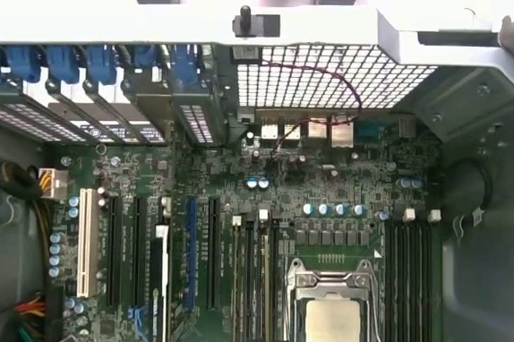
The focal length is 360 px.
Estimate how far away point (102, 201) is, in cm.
28.2
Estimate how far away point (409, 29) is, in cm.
16.0
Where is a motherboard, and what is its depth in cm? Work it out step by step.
Pixel: (193, 252)
Edges: (50, 286), (437, 256)
Span in pixels = sqrt((437 - 50)**2 + (286 - 256)**2) = 388 px
True span ~ 31.6 cm
Distance from the camera = focal length * true span / span in pixels = 360 * 31.6 / 388 = 29.3 cm
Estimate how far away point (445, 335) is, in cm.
28.3
